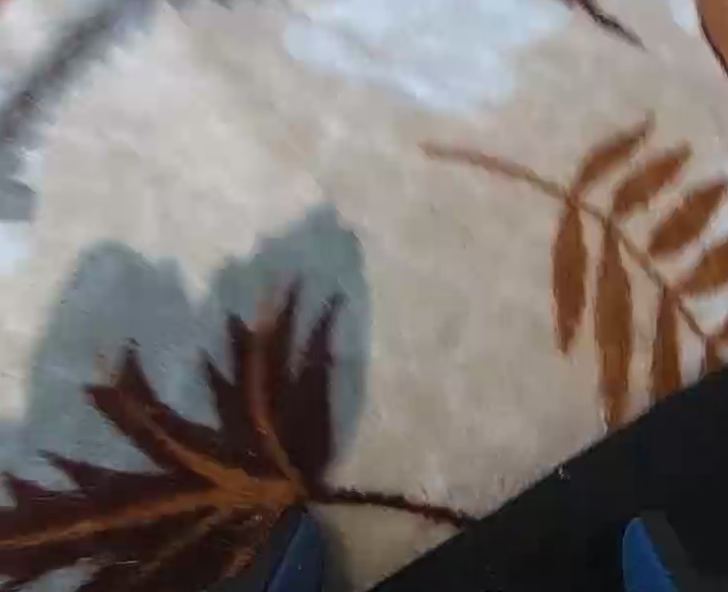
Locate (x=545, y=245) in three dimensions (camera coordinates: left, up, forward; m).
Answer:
(-0.049, 0.014, 0.160)

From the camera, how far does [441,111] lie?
18.1cm

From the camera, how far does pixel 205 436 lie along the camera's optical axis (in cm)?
12.9

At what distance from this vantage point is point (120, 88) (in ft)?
0.587

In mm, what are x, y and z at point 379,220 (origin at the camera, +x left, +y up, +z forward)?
(-4, 20, 159)

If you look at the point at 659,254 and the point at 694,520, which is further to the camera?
the point at 659,254

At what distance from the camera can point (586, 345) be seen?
147mm

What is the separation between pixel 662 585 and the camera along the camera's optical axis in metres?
0.081

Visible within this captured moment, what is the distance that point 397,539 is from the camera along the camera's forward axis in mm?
121

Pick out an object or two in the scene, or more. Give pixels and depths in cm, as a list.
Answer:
- leaf-print blanket (376, 192): 16.3 cm
- black pants (724, 490): 12.3 cm

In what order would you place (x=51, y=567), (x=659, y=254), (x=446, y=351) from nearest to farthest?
(x=51, y=567) < (x=446, y=351) < (x=659, y=254)

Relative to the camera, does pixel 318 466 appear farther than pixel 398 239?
No

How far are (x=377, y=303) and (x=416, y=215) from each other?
0.029 metres

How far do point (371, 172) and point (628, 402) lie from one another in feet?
0.302

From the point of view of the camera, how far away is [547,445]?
13.3 centimetres

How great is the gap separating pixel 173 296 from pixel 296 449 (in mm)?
49

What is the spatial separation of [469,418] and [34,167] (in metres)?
0.145

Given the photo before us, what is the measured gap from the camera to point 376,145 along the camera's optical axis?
0.563 ft
